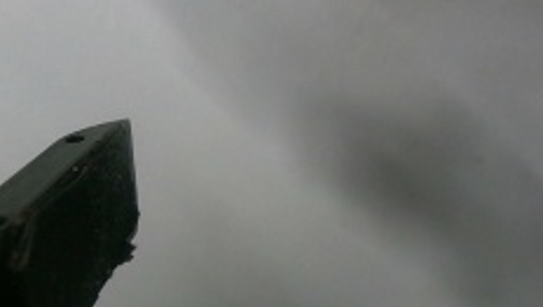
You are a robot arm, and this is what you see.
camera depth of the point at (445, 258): 0.146 m
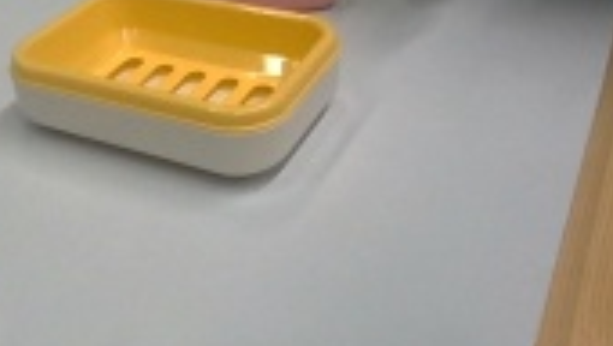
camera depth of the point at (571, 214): 0.309 m
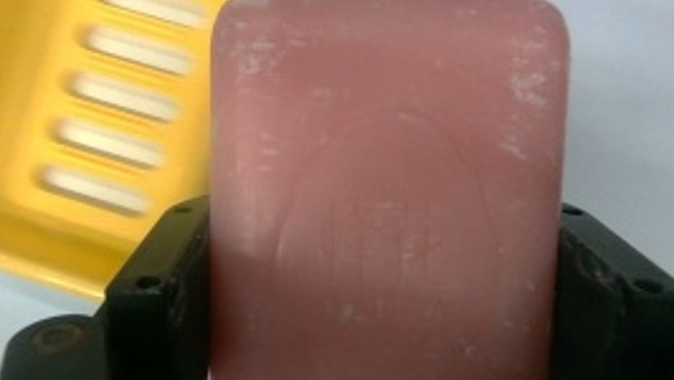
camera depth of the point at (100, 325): 0.066 m
